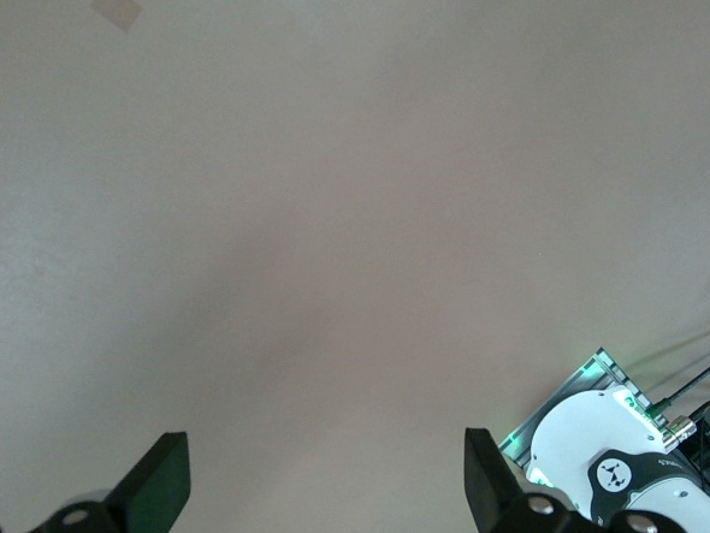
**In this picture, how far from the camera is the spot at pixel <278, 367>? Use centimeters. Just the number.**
50.4

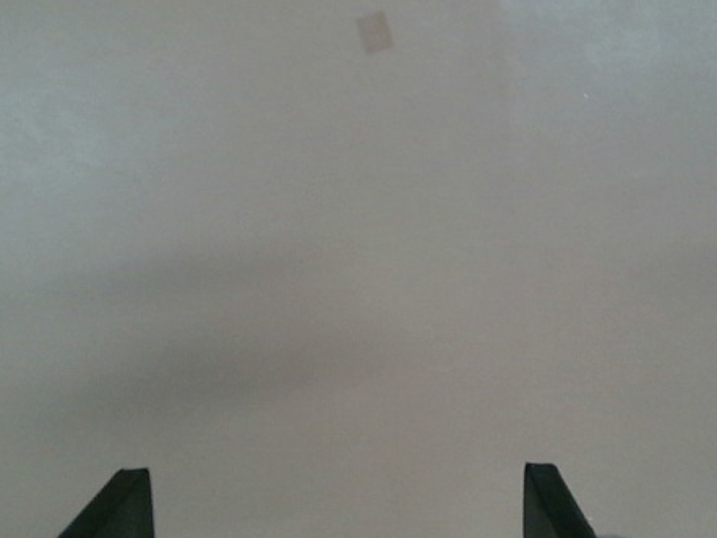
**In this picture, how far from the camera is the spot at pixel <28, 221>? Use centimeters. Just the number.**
54.6

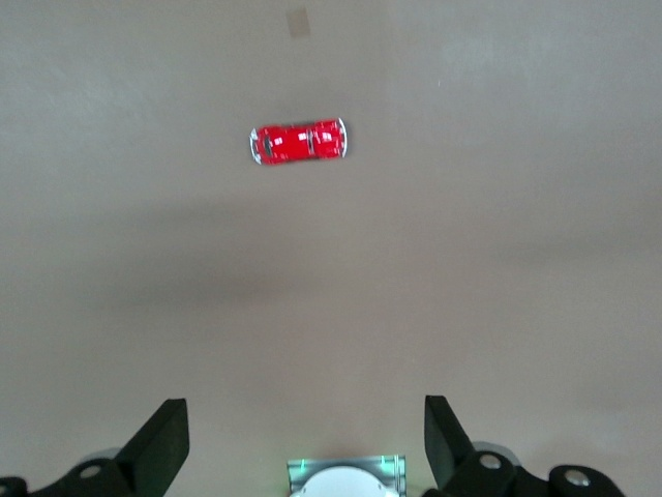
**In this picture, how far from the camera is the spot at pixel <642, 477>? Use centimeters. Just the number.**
66.2

